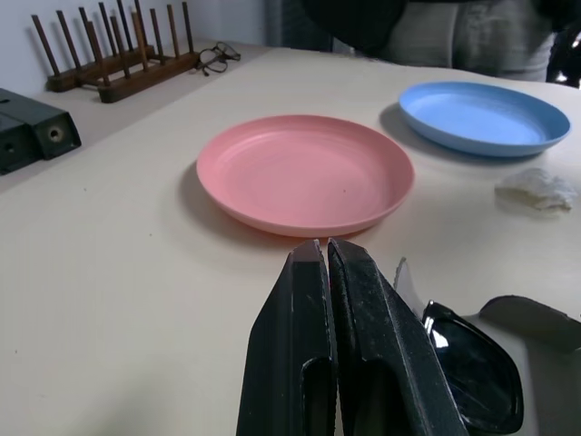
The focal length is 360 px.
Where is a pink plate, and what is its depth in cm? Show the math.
Pixel: (307, 176)
Edge pixels: (199, 176), (413, 176)
Size in pixels = 413 − 199 = 214 px
True size ≈ 18.3 cm
Distance = focal length × true size ÷ size in pixels = 360 × 18.3 ÷ 214 = 30.8 cm
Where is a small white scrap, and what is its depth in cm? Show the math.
Pixel: (533, 186)
Edge pixels: (530, 205), (544, 171)
Size in pixels = √((544 − 530)² + (205 − 171)²) = 37 px
True size ≈ 3.2 cm
Distance = focal length × true size ÷ size in pixels = 360 × 3.2 ÷ 37 = 31.1 cm
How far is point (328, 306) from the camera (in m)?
0.068
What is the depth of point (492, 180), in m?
0.347
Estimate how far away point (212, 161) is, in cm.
32.7
